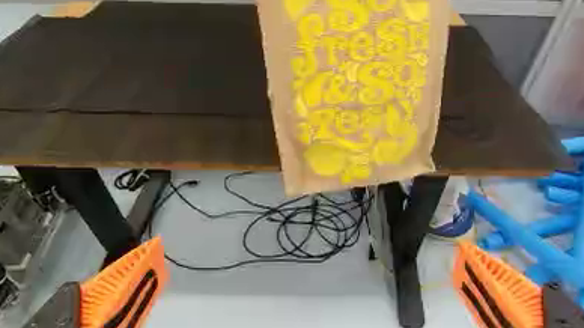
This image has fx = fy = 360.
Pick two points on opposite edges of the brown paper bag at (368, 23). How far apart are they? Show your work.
Real span ≈ 21.0 cm
Edge pixels: (264, 40), (449, 10)
Span in the image = √((449 − 264)² + (40 − 10)²) = 187 px
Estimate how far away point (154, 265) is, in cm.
16.5
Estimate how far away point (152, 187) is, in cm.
132.5
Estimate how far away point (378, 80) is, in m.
0.428
